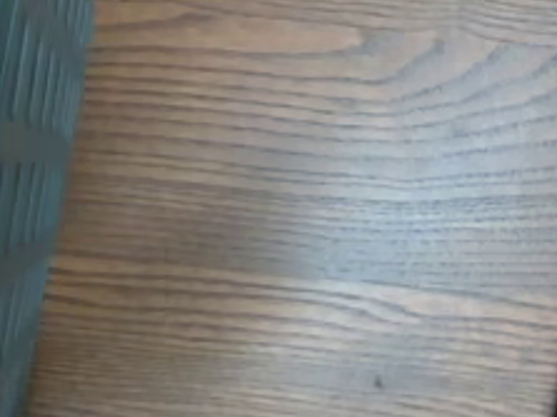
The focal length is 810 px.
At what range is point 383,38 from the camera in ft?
1.286

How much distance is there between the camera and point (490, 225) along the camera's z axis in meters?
0.397

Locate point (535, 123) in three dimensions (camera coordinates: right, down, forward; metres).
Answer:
(0.125, -0.042, 0.398)

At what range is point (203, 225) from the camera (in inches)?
15.27

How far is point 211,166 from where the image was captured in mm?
387

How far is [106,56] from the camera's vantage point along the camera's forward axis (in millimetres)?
383

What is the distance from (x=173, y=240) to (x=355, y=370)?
0.107 meters

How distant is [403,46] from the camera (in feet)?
1.289

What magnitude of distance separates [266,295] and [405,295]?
0.221ft

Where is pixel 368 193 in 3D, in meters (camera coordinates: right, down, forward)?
(0.043, -0.008, 0.393)

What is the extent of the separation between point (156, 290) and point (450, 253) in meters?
0.143

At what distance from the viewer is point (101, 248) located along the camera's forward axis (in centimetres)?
38.4

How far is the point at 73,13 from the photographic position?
31.5 centimetres

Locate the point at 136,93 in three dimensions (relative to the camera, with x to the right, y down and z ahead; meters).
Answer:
(-0.068, -0.055, 0.384)

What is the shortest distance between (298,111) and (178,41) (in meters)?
0.067

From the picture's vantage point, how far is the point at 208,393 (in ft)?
1.278

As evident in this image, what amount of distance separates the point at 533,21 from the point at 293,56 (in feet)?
0.390

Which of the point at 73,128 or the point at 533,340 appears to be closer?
the point at 73,128

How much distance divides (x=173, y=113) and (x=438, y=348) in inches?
6.69
